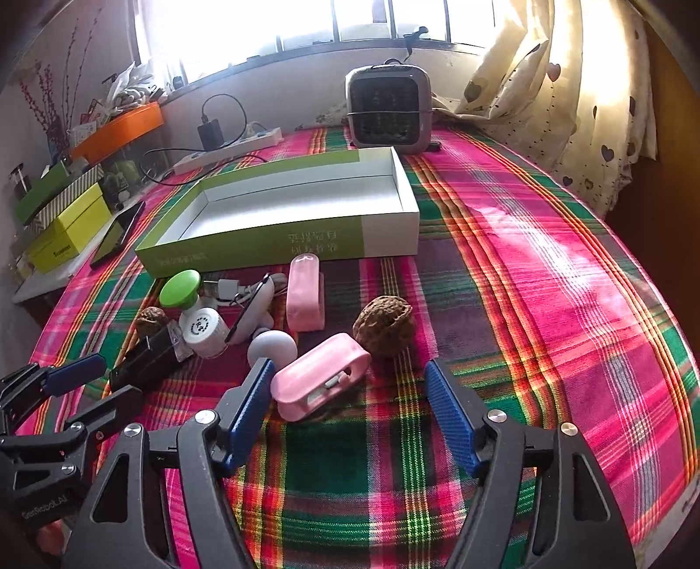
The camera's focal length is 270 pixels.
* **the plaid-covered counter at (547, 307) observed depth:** 5 inches
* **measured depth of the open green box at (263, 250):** 7 inches
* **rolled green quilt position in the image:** No rolled green quilt in this image
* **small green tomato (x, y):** Not in the image
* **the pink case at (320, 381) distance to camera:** 4 inches
